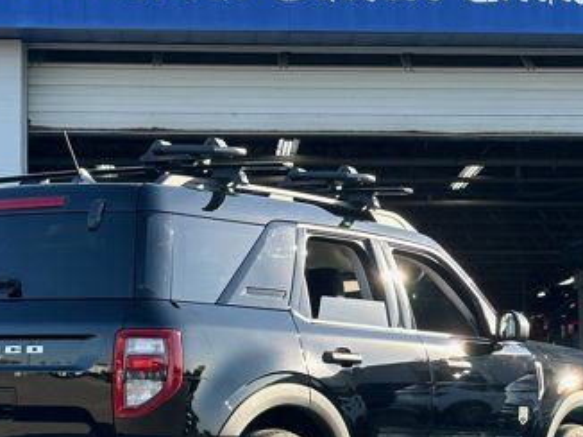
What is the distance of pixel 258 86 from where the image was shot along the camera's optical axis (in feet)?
56.5

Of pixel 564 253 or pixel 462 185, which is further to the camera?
pixel 564 253

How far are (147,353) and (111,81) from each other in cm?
1070

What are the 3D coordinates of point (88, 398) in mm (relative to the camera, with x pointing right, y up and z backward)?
(-852, -756, -6789)

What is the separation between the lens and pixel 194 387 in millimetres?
6788

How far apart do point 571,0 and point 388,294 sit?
900 centimetres

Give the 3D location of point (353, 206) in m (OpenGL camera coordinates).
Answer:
(0.33, 0.06, -8.48)

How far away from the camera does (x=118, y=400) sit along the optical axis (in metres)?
6.73

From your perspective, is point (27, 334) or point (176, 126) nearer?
point (27, 334)

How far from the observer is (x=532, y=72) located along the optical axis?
56.9ft

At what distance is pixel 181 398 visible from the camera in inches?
266

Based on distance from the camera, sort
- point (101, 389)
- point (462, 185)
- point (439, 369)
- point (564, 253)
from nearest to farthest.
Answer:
point (101, 389), point (439, 369), point (462, 185), point (564, 253)

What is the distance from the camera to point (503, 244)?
3332 cm

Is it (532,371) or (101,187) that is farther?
(532,371)

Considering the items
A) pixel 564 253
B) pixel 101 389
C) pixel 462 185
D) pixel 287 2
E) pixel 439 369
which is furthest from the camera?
pixel 564 253

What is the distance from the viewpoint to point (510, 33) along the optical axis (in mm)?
16551

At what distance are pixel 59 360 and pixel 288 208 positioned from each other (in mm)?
1556

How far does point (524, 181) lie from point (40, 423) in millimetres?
16459

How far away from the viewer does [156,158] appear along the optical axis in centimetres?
775

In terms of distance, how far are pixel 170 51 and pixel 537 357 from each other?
8863 millimetres

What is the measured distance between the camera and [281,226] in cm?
775

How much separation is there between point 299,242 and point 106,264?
44.2 inches

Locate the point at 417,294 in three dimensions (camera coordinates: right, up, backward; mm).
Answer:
(677, -408, -8609)
